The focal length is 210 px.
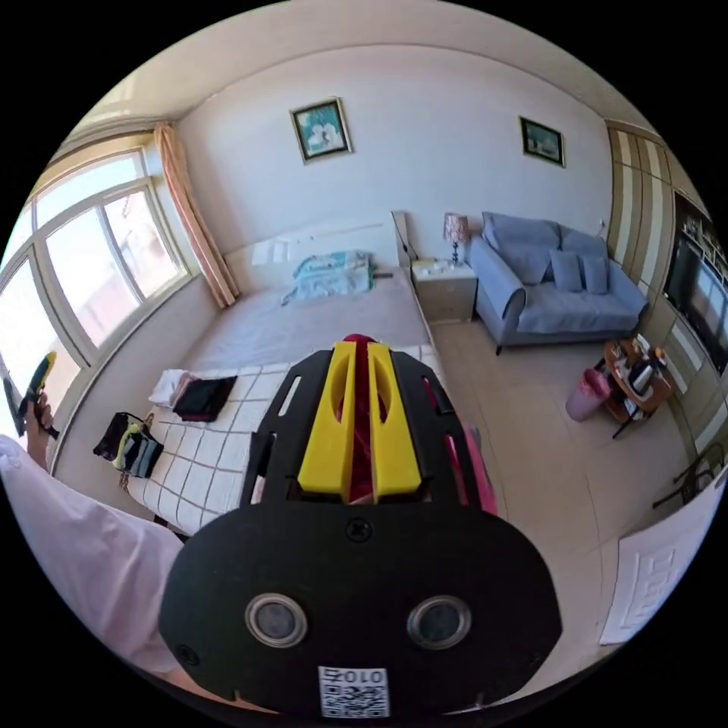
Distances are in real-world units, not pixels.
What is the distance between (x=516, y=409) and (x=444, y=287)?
1.390 metres

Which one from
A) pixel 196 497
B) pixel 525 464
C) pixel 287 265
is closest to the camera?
pixel 196 497

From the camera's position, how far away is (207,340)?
181.0 centimetres

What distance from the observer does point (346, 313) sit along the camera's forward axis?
1638 mm

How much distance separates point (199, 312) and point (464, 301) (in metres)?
2.994

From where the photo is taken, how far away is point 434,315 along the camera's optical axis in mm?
2301

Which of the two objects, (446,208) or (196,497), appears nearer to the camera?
(196,497)

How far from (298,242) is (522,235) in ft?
8.155

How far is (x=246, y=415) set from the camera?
1059 mm

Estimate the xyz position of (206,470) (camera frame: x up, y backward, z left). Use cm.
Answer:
(-50.3, -82.4, 79.7)

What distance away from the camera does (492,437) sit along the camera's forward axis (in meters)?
1.349

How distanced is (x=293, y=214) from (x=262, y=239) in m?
0.489

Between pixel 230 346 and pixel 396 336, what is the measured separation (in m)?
1.405

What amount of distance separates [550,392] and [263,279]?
10.942 feet

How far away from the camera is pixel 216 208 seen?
1.705 metres

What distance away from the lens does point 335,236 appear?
2.058m

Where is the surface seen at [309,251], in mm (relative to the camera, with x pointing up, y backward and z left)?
(1360, -2161, 628)

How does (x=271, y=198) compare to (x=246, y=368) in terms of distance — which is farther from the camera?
(x=271, y=198)

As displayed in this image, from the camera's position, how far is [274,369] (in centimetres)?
129.6

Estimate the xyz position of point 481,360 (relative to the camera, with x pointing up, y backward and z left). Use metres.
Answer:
(0.095, -1.858, -1.126)

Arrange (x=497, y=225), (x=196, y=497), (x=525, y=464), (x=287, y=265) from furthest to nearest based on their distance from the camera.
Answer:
(x=287, y=265) > (x=497, y=225) > (x=525, y=464) > (x=196, y=497)

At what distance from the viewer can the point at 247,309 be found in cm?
210.6

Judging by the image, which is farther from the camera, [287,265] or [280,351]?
[287,265]
